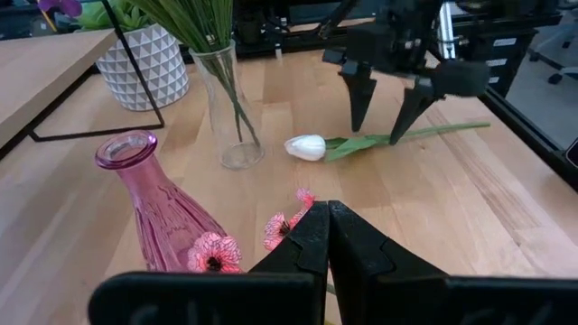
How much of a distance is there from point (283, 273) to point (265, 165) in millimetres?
316

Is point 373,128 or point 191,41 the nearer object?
point 191,41

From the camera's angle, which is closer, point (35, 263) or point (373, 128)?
point (35, 263)

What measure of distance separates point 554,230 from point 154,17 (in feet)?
1.375

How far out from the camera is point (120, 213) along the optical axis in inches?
13.07

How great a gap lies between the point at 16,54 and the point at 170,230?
0.949ft

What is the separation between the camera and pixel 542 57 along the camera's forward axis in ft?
7.449

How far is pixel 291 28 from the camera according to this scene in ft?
2.265

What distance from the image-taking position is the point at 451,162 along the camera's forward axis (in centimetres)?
35.0

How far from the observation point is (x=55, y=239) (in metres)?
0.312

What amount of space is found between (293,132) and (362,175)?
0.410 ft

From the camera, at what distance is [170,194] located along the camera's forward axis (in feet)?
0.654

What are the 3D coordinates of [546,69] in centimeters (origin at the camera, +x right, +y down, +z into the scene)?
(192.7, -72.7, 218.4)

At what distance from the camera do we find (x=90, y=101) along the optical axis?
1.804ft

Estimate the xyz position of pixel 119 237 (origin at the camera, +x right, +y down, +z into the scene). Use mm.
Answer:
(-182, 77, 307)

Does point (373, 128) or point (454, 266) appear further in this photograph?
point (373, 128)

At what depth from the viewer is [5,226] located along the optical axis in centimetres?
33.2
